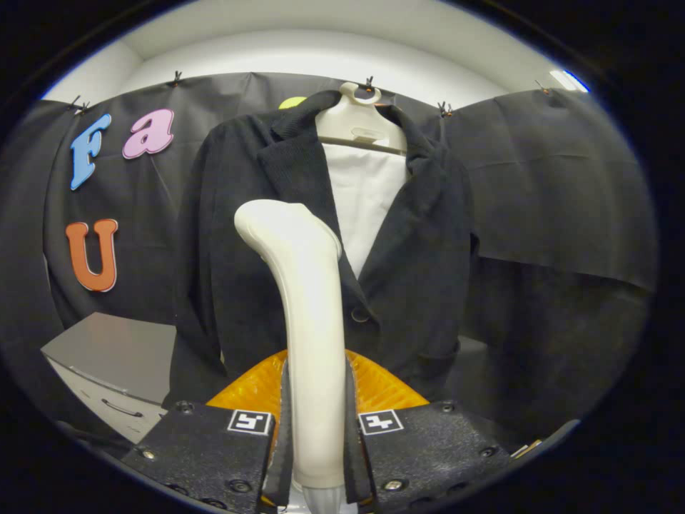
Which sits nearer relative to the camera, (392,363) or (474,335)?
(392,363)

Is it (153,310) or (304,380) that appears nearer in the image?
(304,380)

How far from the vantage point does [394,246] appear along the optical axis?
272 millimetres

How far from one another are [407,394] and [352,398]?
2.6 centimetres

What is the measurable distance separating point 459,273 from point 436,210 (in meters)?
0.113

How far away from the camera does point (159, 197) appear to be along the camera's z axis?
51.7 centimetres

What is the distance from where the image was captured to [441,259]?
302mm

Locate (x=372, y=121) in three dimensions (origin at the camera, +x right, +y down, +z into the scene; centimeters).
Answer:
(5.1, -23.3, 28.6)

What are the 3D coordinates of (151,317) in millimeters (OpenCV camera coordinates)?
(-635, 234, 545)

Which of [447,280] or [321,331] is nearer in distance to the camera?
[321,331]

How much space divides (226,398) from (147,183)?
780 millimetres

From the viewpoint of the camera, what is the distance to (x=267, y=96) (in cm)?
57.4

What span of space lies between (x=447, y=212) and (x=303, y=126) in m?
0.233

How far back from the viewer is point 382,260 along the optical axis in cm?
27.0

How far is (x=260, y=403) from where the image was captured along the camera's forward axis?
2.89 inches

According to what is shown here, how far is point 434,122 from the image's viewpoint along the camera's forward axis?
84.8cm

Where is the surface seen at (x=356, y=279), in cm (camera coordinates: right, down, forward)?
(1.5, 2.8, 24.7)

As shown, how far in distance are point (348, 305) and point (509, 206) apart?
72.2 cm

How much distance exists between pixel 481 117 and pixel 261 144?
0.948m

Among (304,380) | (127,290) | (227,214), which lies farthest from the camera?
(127,290)

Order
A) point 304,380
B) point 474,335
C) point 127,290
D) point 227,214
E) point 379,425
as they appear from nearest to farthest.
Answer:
point 379,425 < point 304,380 < point 227,214 < point 127,290 < point 474,335

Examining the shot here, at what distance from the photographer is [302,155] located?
23.7cm

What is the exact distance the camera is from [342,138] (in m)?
0.271
